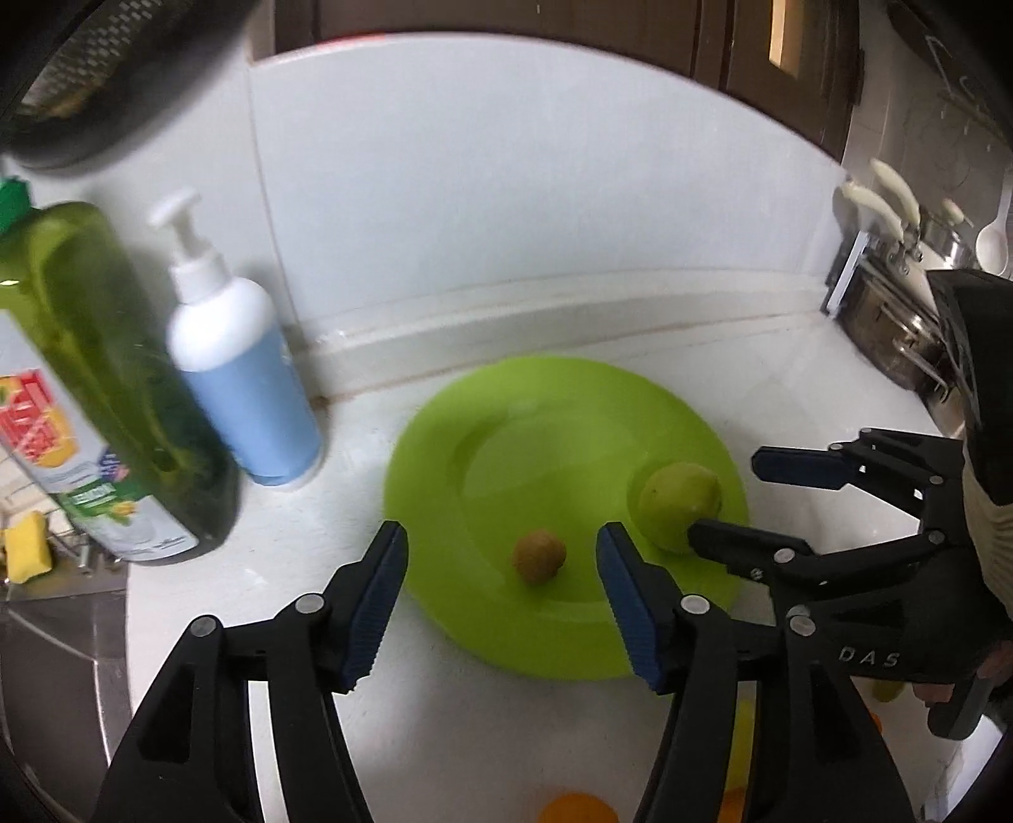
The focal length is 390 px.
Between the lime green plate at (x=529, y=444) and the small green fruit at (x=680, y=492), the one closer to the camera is the small green fruit.
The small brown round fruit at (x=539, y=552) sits 182 mm from the camera.
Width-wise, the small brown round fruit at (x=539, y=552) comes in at 27 mm.
